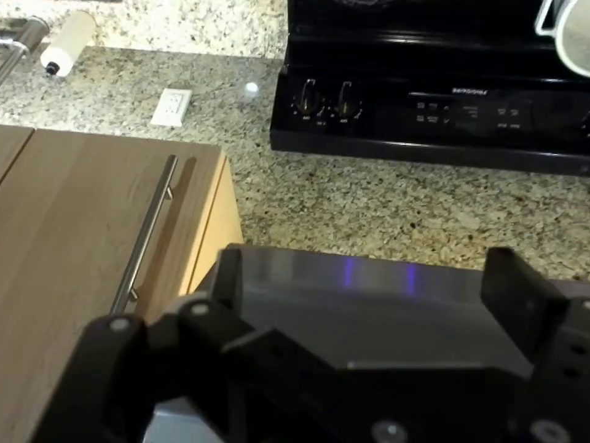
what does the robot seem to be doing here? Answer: It seems to be working in a kitchen with its gripper open and empty, but the exact task isn't clear.
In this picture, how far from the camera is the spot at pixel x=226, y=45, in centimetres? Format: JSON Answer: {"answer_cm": 109.6}
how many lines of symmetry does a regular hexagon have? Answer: A regular hexagon has six lines of symmetry.
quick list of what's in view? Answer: A wood-look cabinet with a metal handle, a black stove control panel, speckled granite, a white outlet, a white roll and part of a white item with a handle.
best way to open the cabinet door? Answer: Grip the metal bar and pull gently.
